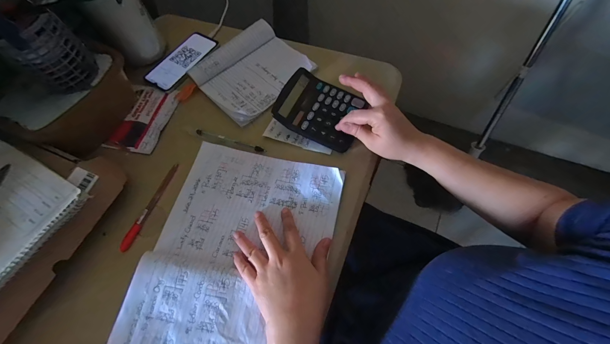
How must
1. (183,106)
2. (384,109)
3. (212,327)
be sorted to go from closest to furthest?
(212,327) → (384,109) → (183,106)

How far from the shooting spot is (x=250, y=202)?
0.417 metres

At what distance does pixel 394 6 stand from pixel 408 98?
40.1cm

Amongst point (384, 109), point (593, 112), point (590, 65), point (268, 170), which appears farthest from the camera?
point (593, 112)

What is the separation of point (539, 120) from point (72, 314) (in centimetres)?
149.6

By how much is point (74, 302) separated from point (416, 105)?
1.323 metres

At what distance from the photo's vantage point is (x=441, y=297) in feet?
0.845

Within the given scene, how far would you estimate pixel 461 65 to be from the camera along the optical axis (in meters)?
1.043

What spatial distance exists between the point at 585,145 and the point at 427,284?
4.176ft

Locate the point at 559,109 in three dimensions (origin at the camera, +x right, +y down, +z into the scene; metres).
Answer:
(0.956, -0.233, 1.002)

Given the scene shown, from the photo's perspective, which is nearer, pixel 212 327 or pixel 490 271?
pixel 490 271

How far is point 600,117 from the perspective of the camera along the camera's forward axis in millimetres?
951

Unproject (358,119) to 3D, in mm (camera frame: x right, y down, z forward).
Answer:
(82, -81, 407)

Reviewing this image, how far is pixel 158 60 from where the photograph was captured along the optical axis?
1.846 ft

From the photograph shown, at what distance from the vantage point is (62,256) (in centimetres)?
36.8

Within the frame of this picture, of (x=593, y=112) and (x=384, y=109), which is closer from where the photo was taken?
(x=384, y=109)

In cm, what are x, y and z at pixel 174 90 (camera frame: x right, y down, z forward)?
(-25.9, -16.0, 52.9)

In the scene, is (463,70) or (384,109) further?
(463,70)

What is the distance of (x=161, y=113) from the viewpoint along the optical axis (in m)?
0.510

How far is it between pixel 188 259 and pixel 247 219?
0.097 metres

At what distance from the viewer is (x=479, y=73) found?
1028mm

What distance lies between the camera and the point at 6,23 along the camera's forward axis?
31.9 centimetres

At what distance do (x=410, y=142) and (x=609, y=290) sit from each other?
0.253 metres
